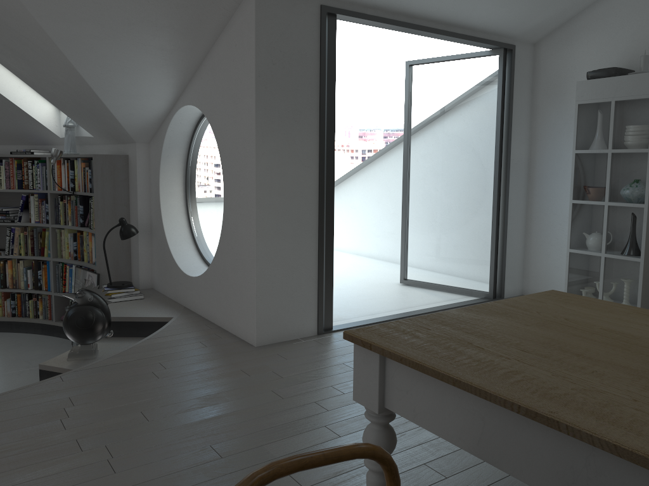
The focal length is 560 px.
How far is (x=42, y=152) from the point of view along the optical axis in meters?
6.36

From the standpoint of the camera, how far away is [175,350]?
12.6 feet

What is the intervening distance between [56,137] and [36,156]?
12.4 inches

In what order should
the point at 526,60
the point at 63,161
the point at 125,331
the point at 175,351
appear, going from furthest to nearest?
the point at 63,161, the point at 526,60, the point at 125,331, the point at 175,351

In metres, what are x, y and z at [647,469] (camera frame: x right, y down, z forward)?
(0.55, 0.42, 0.96)

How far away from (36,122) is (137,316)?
287cm

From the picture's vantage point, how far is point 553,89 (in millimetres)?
5261

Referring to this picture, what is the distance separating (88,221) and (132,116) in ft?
5.04

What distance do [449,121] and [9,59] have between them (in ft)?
75.7

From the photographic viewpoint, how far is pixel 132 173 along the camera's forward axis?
5.69 meters

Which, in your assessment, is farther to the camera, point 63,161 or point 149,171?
point 63,161

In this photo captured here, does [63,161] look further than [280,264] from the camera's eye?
Yes

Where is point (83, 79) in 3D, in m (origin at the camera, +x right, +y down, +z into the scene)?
(-1.84, -1.13, 4.30)

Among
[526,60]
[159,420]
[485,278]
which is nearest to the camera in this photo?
[159,420]

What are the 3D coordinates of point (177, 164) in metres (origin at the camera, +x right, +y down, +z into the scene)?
(-1.44, -0.60, 5.47)

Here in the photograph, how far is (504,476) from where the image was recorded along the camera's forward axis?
91.3 inches

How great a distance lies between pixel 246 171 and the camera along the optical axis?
3907 millimetres

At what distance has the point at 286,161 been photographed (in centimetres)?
394

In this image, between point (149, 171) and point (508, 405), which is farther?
point (149, 171)

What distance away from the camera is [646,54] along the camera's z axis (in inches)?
180

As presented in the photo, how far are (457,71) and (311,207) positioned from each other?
34.6 meters

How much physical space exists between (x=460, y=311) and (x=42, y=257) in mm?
5776

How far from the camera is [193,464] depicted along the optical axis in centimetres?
239
